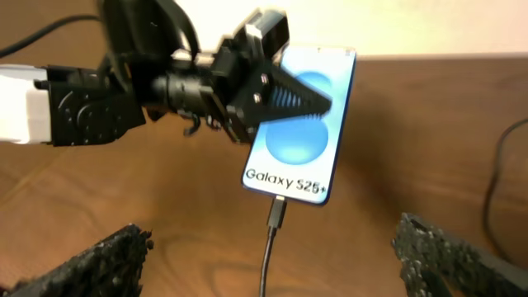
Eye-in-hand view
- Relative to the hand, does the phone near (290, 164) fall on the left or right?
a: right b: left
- a
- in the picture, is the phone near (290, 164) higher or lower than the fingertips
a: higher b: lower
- a
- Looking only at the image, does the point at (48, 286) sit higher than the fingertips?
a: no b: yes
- a
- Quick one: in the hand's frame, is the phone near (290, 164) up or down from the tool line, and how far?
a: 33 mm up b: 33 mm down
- b
